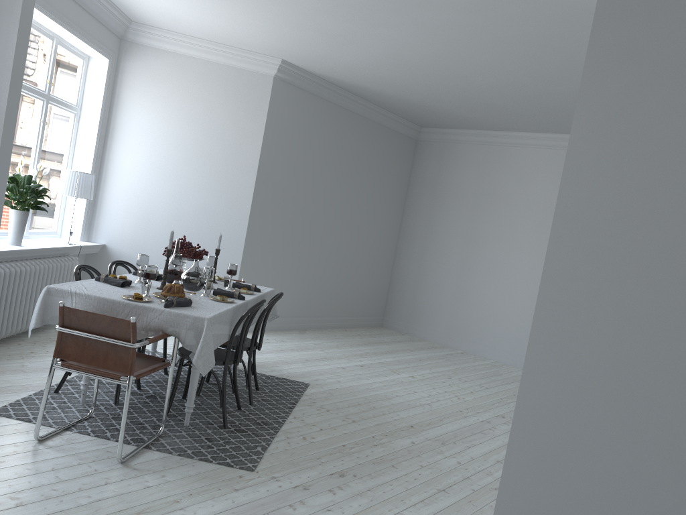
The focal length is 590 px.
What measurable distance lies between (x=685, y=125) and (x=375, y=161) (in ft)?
24.7

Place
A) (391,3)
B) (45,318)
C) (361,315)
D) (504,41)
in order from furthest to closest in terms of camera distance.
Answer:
(361,315) → (504,41) → (391,3) → (45,318)

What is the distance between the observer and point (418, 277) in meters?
9.64

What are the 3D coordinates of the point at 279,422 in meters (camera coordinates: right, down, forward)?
(-0.47, 1.23, 4.45)

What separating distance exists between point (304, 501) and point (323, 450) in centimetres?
79

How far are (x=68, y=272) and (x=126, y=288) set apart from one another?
2.24 metres

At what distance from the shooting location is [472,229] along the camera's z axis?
9127mm

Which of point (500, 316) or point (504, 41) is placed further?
point (500, 316)

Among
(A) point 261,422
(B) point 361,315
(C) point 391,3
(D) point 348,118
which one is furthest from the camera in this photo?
(B) point 361,315

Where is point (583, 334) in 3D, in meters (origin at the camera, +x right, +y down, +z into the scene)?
(0.71, 0.23, 1.76)

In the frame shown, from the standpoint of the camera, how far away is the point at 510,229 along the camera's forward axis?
8.76m

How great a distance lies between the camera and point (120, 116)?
6790mm

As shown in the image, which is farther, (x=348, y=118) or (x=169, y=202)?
(x=348, y=118)

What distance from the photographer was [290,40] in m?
6.23

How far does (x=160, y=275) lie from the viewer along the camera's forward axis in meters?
4.78

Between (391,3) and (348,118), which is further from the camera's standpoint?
(348,118)

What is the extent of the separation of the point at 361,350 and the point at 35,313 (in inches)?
184

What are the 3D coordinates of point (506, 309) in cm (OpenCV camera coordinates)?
(240, 76, 871)

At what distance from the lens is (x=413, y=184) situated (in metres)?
9.83

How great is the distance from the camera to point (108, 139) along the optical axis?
267 inches

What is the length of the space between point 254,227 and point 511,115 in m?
3.61

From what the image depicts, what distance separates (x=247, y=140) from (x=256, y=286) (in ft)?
7.81

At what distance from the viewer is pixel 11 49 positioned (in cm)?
425
